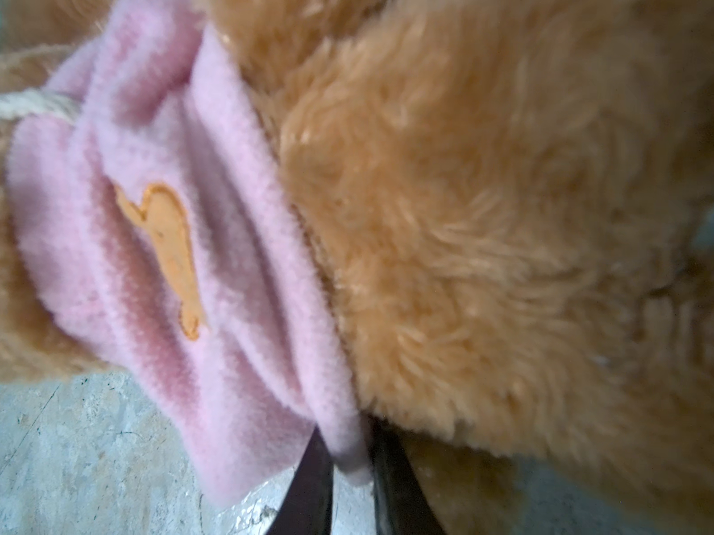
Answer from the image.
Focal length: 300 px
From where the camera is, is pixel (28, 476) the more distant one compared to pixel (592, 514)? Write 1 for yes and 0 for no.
1

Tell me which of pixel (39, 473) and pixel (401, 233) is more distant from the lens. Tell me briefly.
pixel (39, 473)

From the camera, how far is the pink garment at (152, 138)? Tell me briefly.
Looks like 64 mm.

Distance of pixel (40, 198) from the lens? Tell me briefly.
About 76 mm.

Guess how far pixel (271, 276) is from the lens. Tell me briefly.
About 74 mm.

